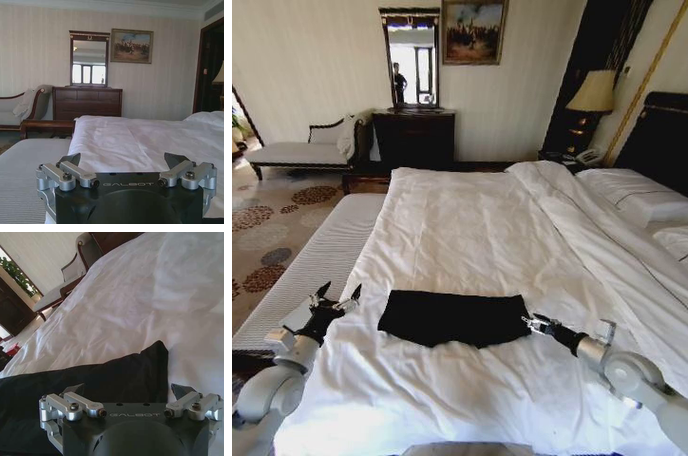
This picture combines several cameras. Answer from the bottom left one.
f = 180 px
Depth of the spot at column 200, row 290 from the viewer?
about 0.37 m
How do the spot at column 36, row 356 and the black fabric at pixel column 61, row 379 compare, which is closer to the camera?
the black fabric at pixel column 61, row 379
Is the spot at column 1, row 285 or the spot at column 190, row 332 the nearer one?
the spot at column 190, row 332
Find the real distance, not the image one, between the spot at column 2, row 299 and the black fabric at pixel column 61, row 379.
about 5.06 m
